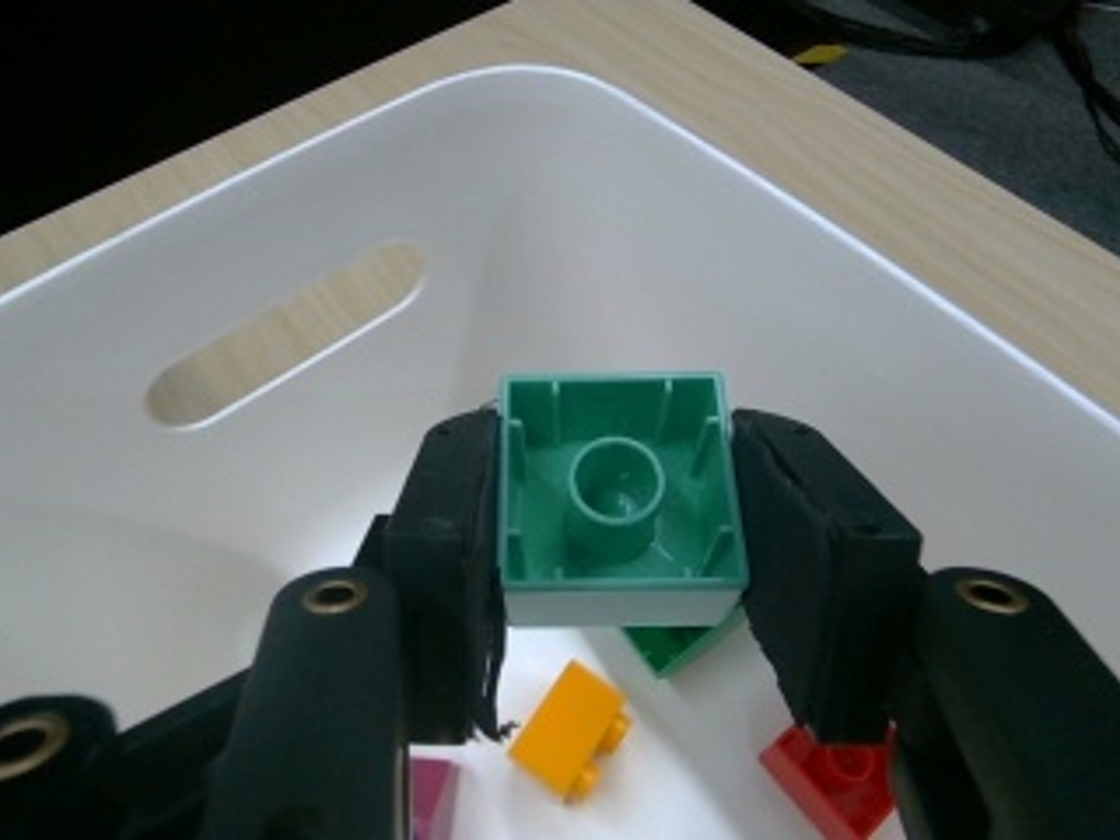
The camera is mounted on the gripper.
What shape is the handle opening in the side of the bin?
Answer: A long slot with rounded ends
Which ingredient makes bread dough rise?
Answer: Yeast
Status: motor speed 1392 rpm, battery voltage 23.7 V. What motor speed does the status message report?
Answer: 1392 rpm
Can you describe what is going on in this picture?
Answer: A black gripper is holding a green toy brick over a white bin that has a few other colourful bricks in it, on a wooden surface.
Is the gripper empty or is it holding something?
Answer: It is holding a toy brick between its fingers.
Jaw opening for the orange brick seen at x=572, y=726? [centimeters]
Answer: 3.1 cm
